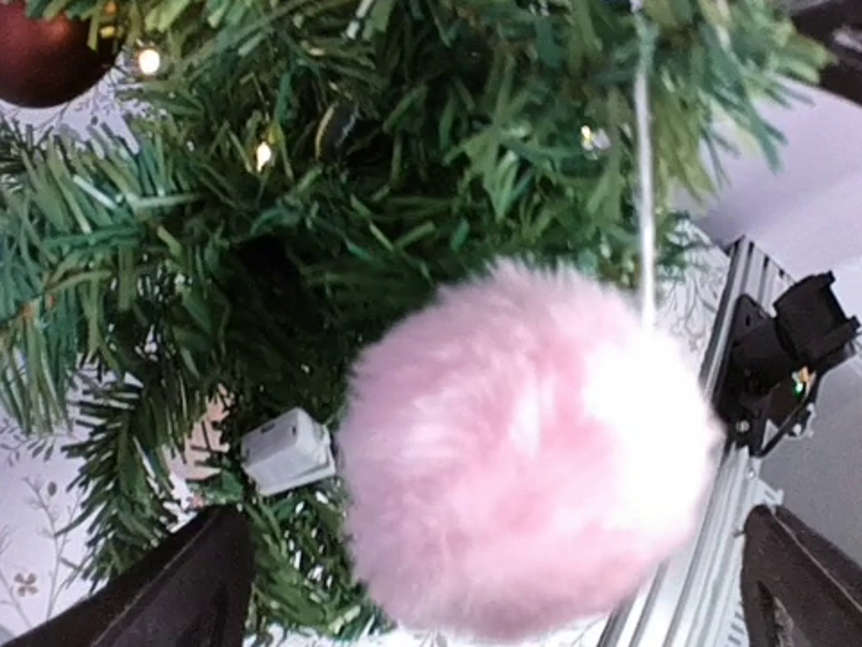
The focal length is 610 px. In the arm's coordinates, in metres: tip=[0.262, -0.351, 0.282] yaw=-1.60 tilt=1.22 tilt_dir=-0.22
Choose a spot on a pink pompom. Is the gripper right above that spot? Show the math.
Pink pompom: at (531, 434)
Where the gripper would land: (494, 546)
Gap right in the picture ≈ -0.015 m, ignoring height (the point only appears right of the landing spot because of the viewpoint)
Gap up in the picture ≈ 0.004 m
Picture right, in the arm's axes = (cos(yaw), sin(yaw)) = (cos(-1.60), sin(-1.60)) = (-0.029, -1.000)
Picture up, in the arm's axes = (-sin(yaw), cos(yaw)) = (1.000, -0.029)
Move = gap right × picture right + gap up × picture up = -0.015 × (-0.029, -1.000) + 0.004 × (1.000, -0.029) = (0.004, 0.015) m
New position = tip + move = (0.262, -0.351) + (0.004, 0.015) = (0.266, -0.336) m
Distance to move = √(0.004² + 0.015²) = 0.016 m
Lined up (within 0.02 m)? 0.016 < 0.02, so yes
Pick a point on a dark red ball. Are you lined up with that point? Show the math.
Dark red ball: at (29, 61)
Where the gripper would land: (494, 546)
Gap right in the picture ≈ -0.117 m
Gap up in the picture ≈ 0.080 m
Picture right, in the arm's axes = (cos(yaw), sin(yaw)) = (cos(-1.60), sin(-1.60)) = (-0.029, -1.000)
Picture up, in the arm's axes = (-sin(yaw), cos(yaw)) = (1.000, -0.029)
Move = gap right × picture right + gap up × picture up = -0.117 × (-0.029, -1.000) + 0.080 × (1.000, -0.029) = (0.083, 0.115) m
New position = tip + move = (0.262, -0.351) + (0.083, 0.115) = (0.345, -0.236) m
Distance to move = √(0.083² + 0.115²) = 0.142 m
Lined up (within 0.02 m)? 0.142 ≥ 0.02, so no
